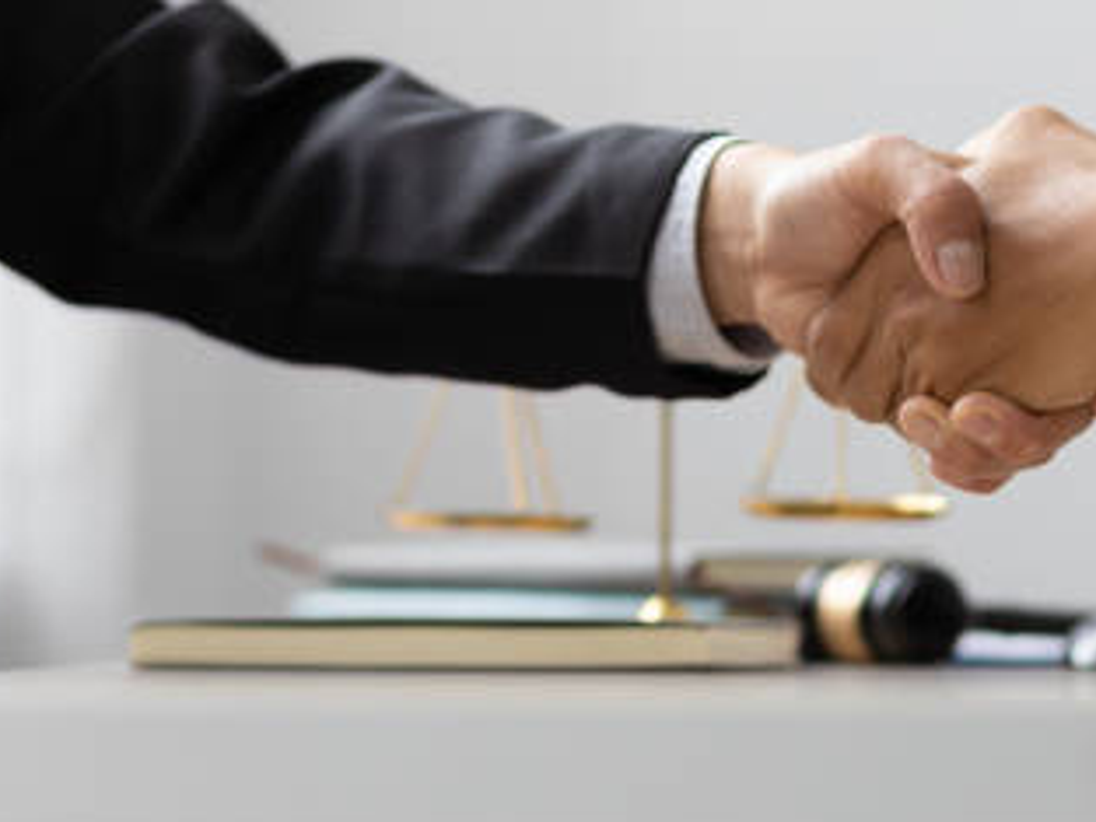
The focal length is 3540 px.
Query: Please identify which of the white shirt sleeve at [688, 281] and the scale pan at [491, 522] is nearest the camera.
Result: the white shirt sleeve
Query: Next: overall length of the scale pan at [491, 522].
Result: 0.3 ft
